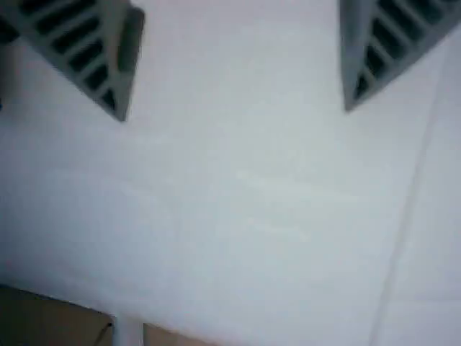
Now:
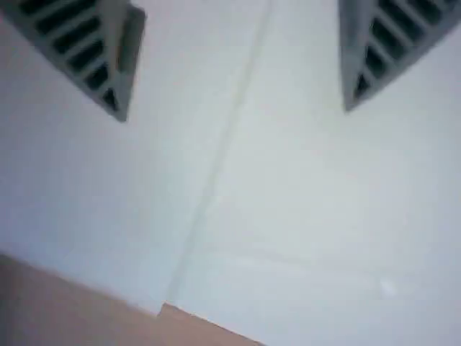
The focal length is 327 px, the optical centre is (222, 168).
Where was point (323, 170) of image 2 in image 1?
[242, 129]
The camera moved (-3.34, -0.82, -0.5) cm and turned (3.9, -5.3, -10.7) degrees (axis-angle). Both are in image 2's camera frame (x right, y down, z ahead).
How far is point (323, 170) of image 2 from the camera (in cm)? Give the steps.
In image 1: (242, 129)
Lens distortion: small
With the camera's turn undone = (242, 129) rotated by (-3.9, 5.3, 10.7) degrees = (277, 158)
Disparity in x = 277 − 323 = -46 px
Pixels from centre = 277 − 222 = 55 px
Depth = (focal length × move right − pixels from centre × move ahead) / disparity = (327 × (-3.34) − 55 × (-0.5)) / (-46) = (-1092.18 − (-27.5)) / (-46) = -1064.68 / (-46) = 23.1 cm
